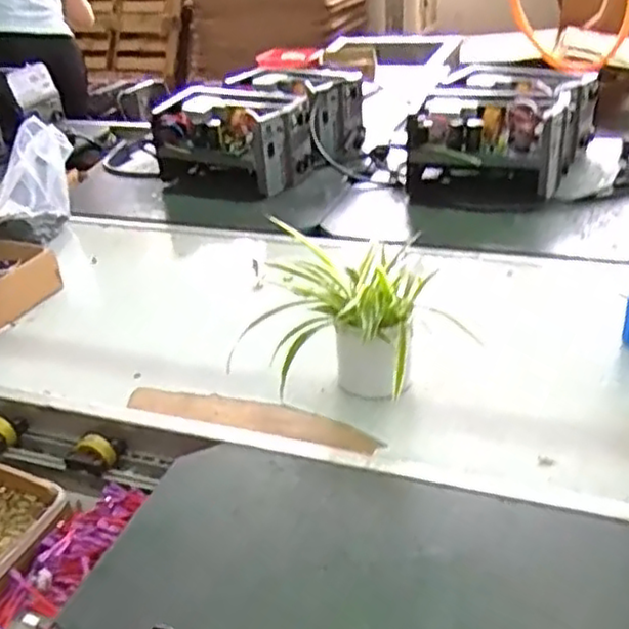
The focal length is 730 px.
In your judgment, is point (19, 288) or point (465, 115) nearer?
point (19, 288)

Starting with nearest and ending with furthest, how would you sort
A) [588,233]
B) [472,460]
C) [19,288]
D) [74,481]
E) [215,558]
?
[215,558]
[472,460]
[74,481]
[19,288]
[588,233]

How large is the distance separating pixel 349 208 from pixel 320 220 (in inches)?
2.87

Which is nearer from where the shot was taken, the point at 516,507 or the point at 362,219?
the point at 516,507

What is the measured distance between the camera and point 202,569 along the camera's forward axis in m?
0.652

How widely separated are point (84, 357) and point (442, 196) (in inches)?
29.32

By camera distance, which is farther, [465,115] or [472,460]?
[465,115]

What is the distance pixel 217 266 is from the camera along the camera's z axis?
149.0cm

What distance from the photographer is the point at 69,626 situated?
0.624 metres

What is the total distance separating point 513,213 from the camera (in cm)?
131.5

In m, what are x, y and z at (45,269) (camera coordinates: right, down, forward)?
(-0.417, -0.069, 1.127)

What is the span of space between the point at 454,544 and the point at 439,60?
2.347 metres

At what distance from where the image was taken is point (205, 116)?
4.807ft

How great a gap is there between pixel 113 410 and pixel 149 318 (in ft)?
1.958

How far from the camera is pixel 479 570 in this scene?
0.643m

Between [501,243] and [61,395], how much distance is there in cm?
73.5

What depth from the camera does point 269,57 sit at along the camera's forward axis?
2384mm

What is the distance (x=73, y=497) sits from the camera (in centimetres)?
85.8

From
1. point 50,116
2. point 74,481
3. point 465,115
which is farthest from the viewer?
point 50,116

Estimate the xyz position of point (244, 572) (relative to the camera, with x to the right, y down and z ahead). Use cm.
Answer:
(-6.3, 23.0, 64.9)

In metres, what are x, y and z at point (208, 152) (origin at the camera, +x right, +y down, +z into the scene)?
(-0.220, -0.337, 1.507)

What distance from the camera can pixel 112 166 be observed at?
1.764 meters

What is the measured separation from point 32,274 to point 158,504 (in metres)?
0.538
